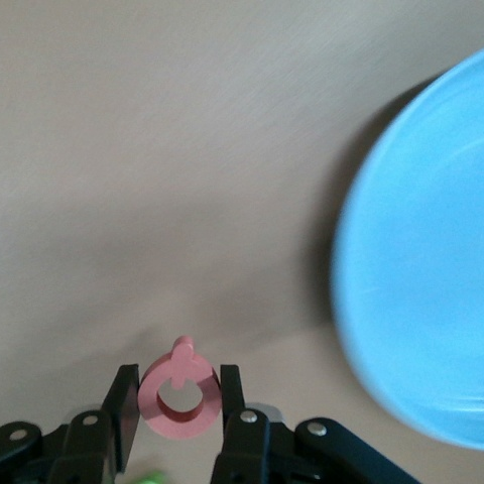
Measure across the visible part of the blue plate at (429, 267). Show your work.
Actual size ~ 16.6 cm
Opposite edges: (428, 88), (428, 434)
Size in the image = 434 - 88 = 346 px
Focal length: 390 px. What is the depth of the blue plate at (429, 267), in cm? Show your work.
Distance = focal length * actual size / size in the image = 390 * 16.6 / 346 = 18.7 cm
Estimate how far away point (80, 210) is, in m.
0.191
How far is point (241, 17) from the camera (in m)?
0.178
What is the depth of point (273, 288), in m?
0.202
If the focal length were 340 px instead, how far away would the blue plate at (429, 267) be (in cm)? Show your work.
Distance = focal length * actual size / size in the image = 340 * 16.6 / 346 = 16.3 cm
